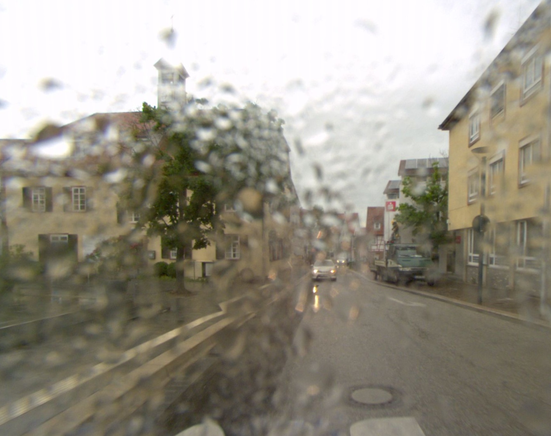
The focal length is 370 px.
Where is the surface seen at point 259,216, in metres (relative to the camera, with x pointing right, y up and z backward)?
(-0.97, 0.01, -23.17)

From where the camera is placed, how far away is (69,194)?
82.9 feet

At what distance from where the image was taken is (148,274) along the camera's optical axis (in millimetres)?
22456

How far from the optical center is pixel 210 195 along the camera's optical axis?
13.6m

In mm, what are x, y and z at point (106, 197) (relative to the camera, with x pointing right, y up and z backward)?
(-10536, 1148, -24905)

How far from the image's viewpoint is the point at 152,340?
24.1 feet

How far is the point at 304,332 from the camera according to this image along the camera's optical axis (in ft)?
26.8

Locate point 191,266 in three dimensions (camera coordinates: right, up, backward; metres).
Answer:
(-5.11, -3.00, -23.15)

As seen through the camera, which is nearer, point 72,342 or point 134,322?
point 72,342

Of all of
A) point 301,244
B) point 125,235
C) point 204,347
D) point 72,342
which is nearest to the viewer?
point 204,347

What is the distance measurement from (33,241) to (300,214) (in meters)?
52.5

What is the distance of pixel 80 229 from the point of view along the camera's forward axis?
25.0m

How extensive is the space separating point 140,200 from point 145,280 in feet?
31.5

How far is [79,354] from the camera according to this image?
6.39 meters

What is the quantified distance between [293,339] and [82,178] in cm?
2275

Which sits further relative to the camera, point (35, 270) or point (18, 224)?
point (18, 224)

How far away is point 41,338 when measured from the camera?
7.24 metres

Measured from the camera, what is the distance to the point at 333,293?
16.6 meters

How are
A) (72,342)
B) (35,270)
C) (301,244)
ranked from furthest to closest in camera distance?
(301,244), (35,270), (72,342)

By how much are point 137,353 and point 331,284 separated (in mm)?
16760

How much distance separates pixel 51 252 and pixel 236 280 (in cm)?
1269

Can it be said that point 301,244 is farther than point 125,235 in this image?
Yes

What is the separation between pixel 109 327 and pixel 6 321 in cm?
490
